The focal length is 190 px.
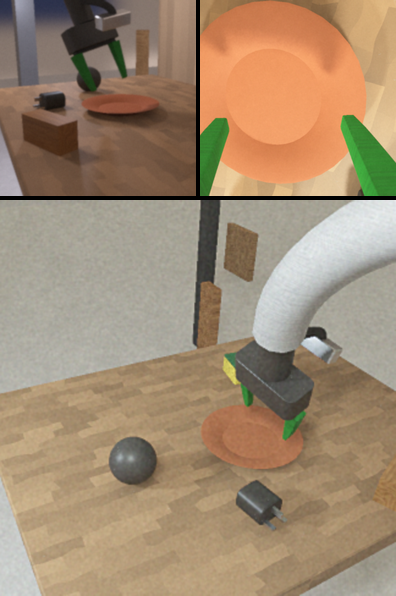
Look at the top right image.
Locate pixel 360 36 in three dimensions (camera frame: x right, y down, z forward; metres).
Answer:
(0.050, -0.049, 0.157)

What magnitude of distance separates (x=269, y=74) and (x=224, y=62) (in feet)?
0.14

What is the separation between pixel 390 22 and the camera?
151mm

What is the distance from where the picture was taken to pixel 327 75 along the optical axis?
15.9 centimetres

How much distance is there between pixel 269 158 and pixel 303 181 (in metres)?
0.04

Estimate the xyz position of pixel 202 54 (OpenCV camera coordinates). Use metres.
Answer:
(-0.085, -0.038, 0.166)

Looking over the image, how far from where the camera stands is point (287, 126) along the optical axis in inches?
7.13

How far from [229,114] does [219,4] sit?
0.10 m

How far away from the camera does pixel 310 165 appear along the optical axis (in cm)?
17.7

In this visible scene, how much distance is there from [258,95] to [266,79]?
1.7 centimetres

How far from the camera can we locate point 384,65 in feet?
0.52

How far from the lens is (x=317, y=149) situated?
17.5cm

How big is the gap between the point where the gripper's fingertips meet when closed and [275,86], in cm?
5.8

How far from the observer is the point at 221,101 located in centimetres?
18.3

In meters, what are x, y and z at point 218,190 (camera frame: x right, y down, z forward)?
(-0.092, 0.107, 0.218)

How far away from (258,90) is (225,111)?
0.04 metres

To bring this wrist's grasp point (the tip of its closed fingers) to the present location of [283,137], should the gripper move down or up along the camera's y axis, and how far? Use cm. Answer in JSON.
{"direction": "down", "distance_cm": 2.2}

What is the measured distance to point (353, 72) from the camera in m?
0.15

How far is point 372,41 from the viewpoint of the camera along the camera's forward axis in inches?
6.15

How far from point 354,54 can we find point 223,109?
0.13 metres
